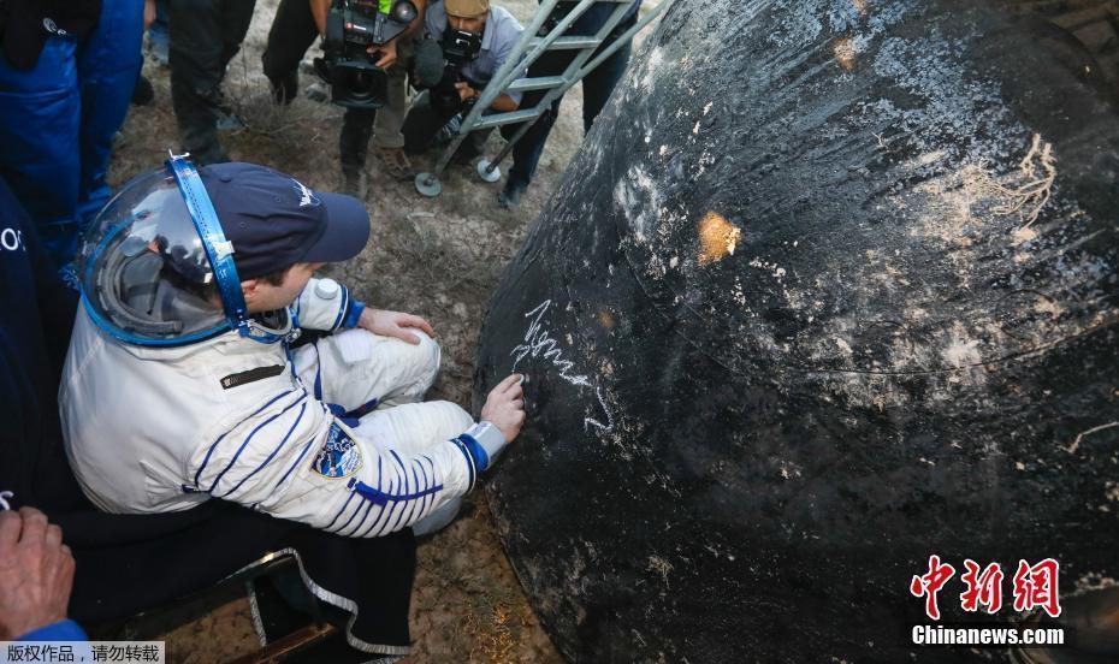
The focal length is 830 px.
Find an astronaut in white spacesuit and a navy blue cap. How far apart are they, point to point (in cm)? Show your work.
Astronaut in white spacesuit: at (241, 374), depth: about 127.6 cm
Navy blue cap: at (282, 219), depth: about 125.7 cm
Offset across the image: about 24.6 cm
Depth offset = 127.6 - 125.7 = 1.9 cm
Total distance = sqrt(offset across the image^2 + depth offset^2) = sqrt(24.6^2 + 1.9^2) = 24.7 cm
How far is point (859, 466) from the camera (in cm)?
121.2
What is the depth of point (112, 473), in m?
1.32
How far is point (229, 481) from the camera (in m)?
1.27
